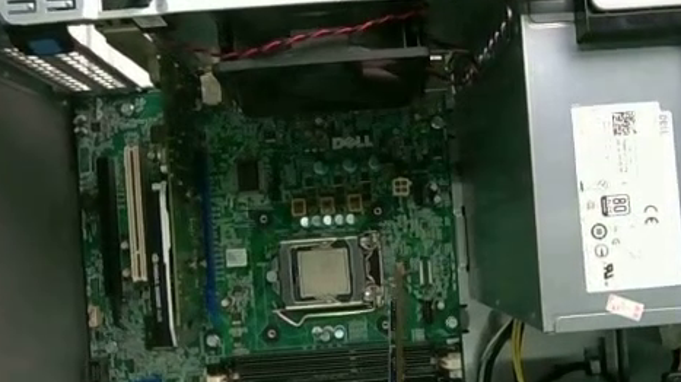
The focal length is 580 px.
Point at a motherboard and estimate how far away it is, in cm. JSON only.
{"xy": [248, 238], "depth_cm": 37.8}
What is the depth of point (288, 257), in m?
0.374
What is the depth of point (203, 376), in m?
0.376
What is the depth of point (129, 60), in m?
0.321
